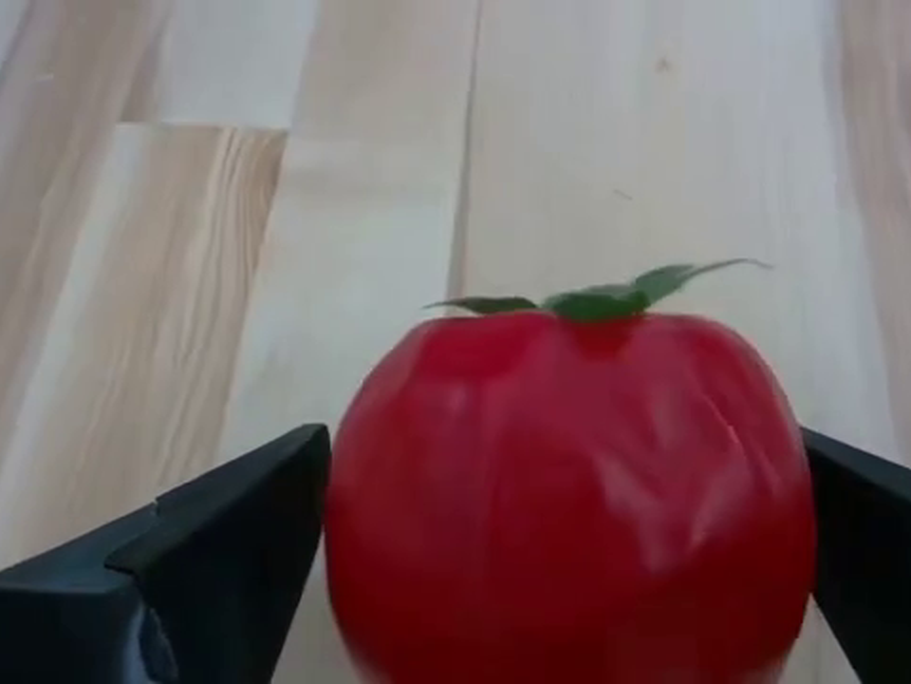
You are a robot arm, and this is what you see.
Hey, is the tomato within 7.7 centimeters of your fingertips right now?
A. No B. Yes
=> B
